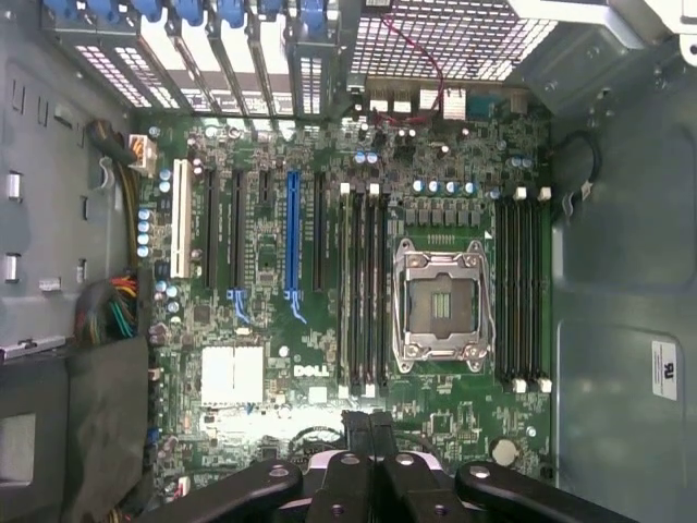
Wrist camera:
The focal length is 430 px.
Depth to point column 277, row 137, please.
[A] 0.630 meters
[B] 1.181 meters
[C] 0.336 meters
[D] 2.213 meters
C
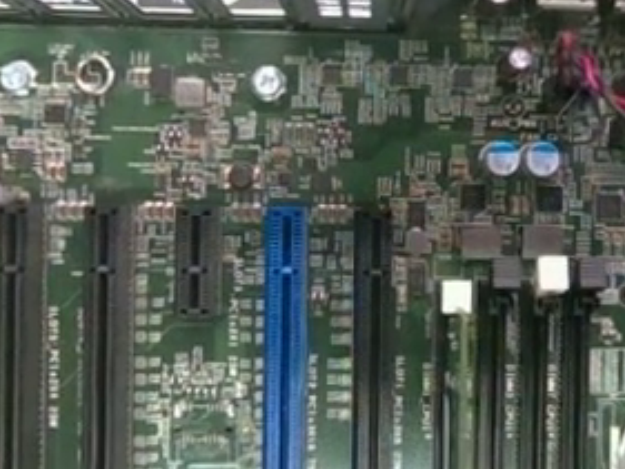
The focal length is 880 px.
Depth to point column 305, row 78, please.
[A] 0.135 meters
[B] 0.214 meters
B
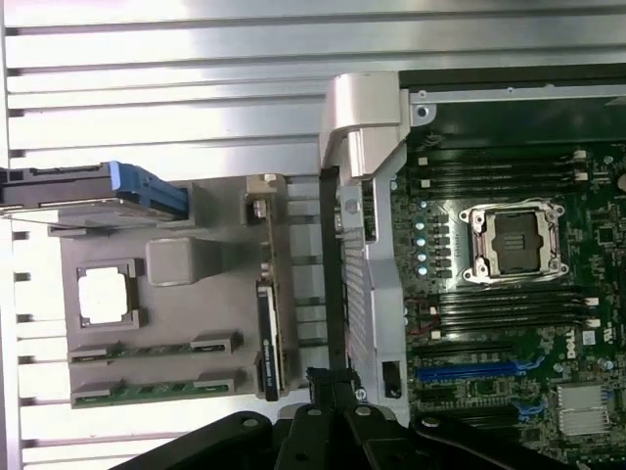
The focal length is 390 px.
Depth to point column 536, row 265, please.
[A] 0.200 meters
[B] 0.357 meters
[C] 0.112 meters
B
